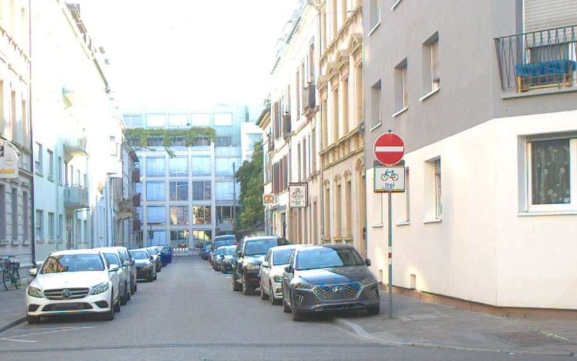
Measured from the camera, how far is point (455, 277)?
21.2 metres

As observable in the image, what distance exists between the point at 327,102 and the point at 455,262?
20.9 m

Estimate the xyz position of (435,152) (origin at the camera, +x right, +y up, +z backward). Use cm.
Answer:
(326, 58, -2283)

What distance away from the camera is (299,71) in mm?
50889

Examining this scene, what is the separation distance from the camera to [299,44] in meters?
50.4

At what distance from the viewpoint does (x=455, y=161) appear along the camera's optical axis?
69.1ft

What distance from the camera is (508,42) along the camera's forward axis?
716 inches

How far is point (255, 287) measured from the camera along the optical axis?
3145 cm

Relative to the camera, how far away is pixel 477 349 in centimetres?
1447

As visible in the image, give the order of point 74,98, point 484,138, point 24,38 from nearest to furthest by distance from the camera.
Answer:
1. point 484,138
2. point 24,38
3. point 74,98

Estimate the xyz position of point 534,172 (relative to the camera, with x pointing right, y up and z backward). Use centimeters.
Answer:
(434, 12, -1824)

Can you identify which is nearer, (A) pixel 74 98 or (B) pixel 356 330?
(B) pixel 356 330

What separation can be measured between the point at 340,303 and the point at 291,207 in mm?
34334

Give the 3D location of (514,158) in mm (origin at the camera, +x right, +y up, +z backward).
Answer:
(3963, 358, -18134)

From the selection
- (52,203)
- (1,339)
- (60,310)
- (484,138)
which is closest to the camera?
(1,339)

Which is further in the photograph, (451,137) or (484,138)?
(451,137)

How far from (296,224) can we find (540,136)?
3429 cm

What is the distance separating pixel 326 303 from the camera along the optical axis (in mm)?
20007

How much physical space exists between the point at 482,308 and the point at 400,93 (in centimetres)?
870

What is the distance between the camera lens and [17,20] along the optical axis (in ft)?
125

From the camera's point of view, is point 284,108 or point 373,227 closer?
point 373,227

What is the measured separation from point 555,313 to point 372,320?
3582 mm

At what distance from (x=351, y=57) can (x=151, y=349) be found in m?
21.6
